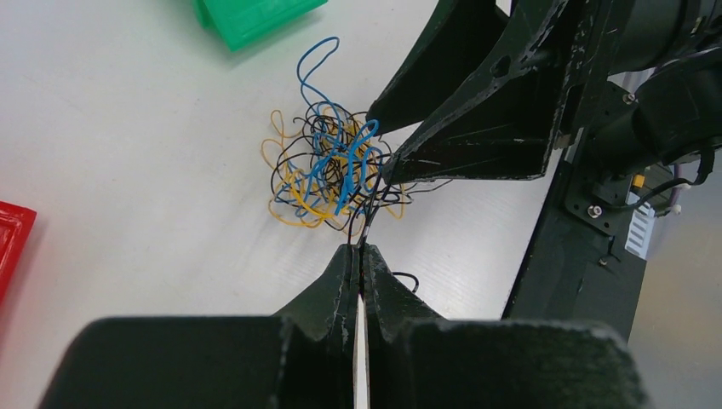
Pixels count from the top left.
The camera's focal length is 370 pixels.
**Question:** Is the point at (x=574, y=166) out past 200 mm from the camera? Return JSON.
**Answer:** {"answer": true}

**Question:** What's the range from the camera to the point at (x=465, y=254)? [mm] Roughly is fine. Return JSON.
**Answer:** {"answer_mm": 370}

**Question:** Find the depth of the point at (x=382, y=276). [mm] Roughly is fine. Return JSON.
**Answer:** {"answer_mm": 104}

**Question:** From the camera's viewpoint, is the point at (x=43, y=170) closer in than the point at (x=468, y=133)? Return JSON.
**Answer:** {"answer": false}

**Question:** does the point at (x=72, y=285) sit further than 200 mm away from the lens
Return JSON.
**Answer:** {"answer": true}

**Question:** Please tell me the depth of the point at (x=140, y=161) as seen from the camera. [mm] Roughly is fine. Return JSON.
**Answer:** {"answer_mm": 328}

